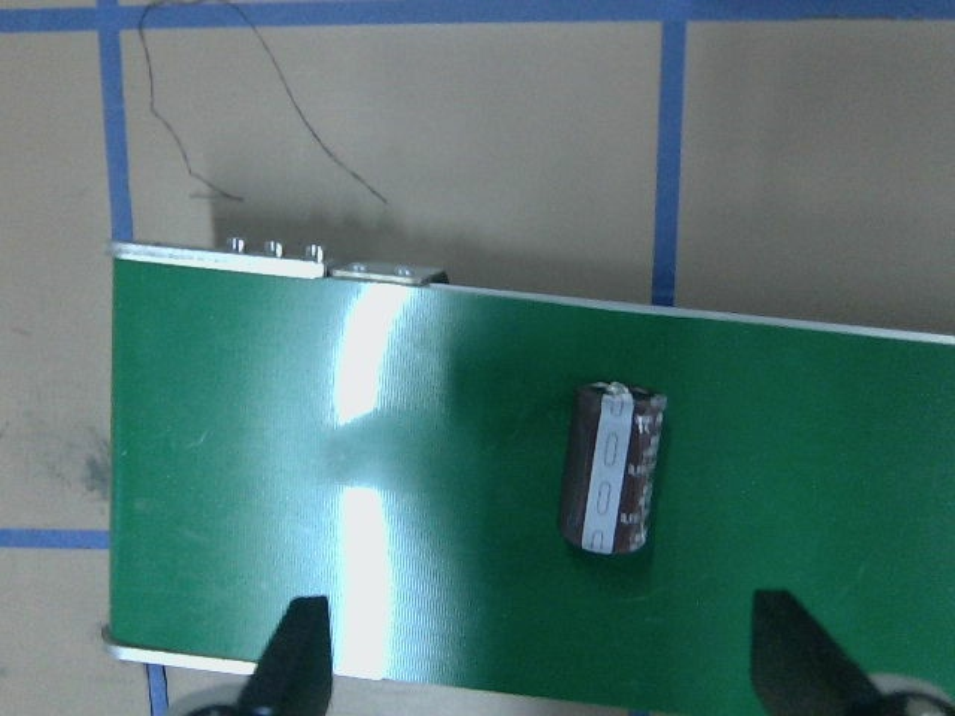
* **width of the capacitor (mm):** 29
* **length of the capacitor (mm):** 59
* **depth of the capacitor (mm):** 227
